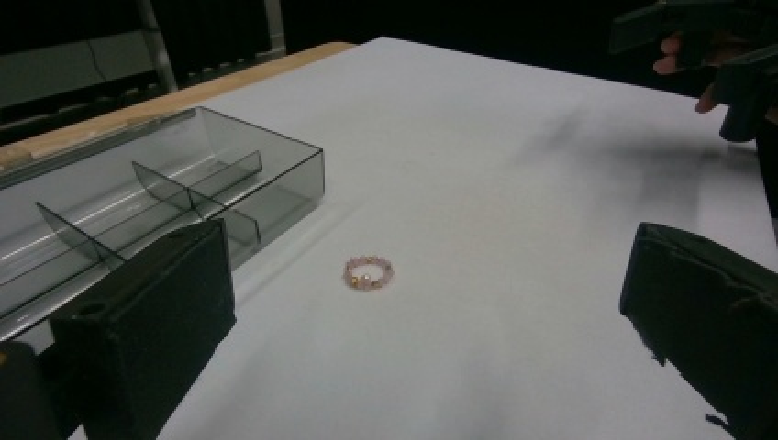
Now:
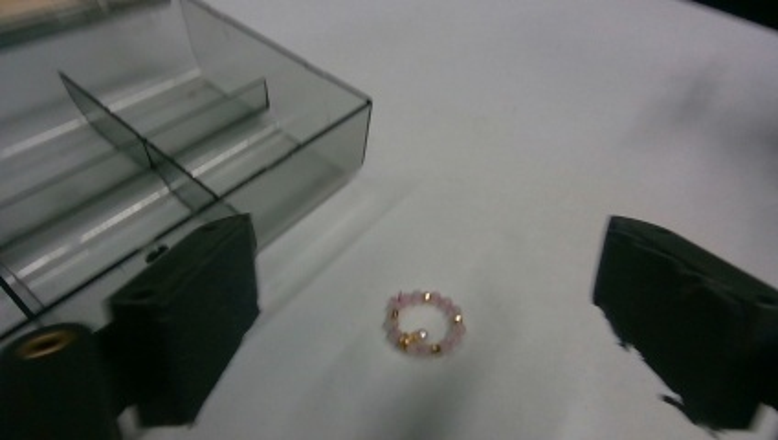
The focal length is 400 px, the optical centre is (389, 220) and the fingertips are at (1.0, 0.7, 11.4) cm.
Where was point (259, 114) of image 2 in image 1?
[255, 174]
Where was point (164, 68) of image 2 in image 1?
[191, 157]
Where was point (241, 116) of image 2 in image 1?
[242, 177]
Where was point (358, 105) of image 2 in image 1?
[314, 152]
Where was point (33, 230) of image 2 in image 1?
[120, 248]
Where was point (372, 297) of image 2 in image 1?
[334, 264]
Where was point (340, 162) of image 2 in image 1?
[309, 194]
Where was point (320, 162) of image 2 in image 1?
[295, 196]
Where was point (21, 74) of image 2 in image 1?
[111, 165]
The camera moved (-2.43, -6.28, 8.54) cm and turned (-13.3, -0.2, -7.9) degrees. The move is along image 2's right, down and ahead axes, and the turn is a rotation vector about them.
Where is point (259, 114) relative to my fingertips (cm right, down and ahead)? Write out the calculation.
Same point in image 1: (255, 174)
Lens distortion: small
Without the rotation = (255, 174) rotated by (13.3, 0.2, 7.9) degrees = (263, 56)
Shift in y = 56 - 114 = -58 px
Pixels from centre = 56 - 220 = -164 px
Depth = (focal length × move down - pixels from centre × move ahead) / shift = (400 × (-6.28) - (-164) × 8.54) / (-58) = (-2512 - (-1400.56)) / (-58) = -1111.44 / (-58) = 19.2 cm
Right of the camera = (x - centre x) × depth / focal length = (259 - 389) × 19.2 / 400 = -6.2 cm
Down from the camera = (y - centre y) × depth / focal length = (114 - 220) × 19.2 / 400 = -5.1 cm
Offset = (right, down, depth) - fingertips = (-6.2, -5.1, 19.2) - (1.0, 0.7, 11.4) = (-7.2, -5.8, 7.8) cm
Between the fingers? no
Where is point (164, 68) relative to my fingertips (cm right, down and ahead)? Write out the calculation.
Same point in image 1: (191, 157)
Lens distortion: small
Without the rotation = (191, 157) rotated by (13.3, 0.2, 7.9) degrees = (196, 27)
Shift in y = 27 - 68 = -41 px
Pixels from centre = 27 - 220 = -193 px
Depth = (focal length × move down - pixels from centre × move ahead) / shift = (400 × (-6.28) - (-193) × 8.54) / (-41) = (-2512 - (-1648.22)) / (-41) = -863.78 / (-41) = 21.1 cm
Right of the camera = (x - centre x) × depth / focal length = (164 - 389) × 21.1 / 400 = -11.9 cm
Down from the camera = (y - centre y) × depth / focal length = (68 - 220) × 21.1 / 400 = -8.0 cm
Offset = (right, down, depth) - fingertips = (-11.9, -8.0, 21.1) - (1.0, 0.7, 11.4) = (-12.9, -8.7, 9.7) cm
Between the fingers? no
